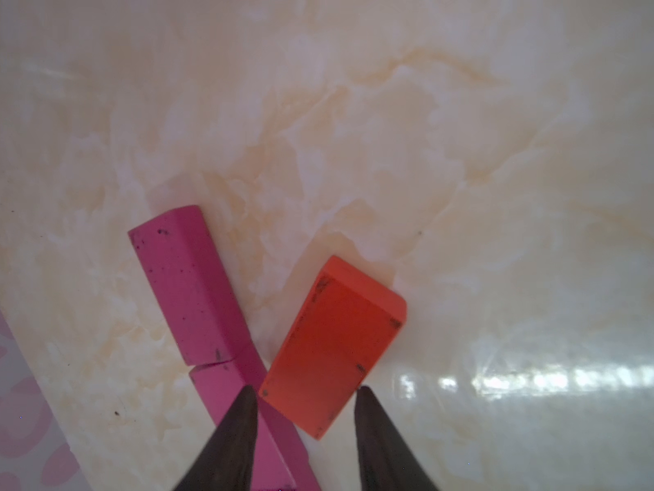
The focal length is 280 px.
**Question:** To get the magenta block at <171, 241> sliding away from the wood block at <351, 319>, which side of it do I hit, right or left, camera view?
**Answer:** Right.

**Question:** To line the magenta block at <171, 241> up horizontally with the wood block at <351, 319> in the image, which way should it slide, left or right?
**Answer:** Right.

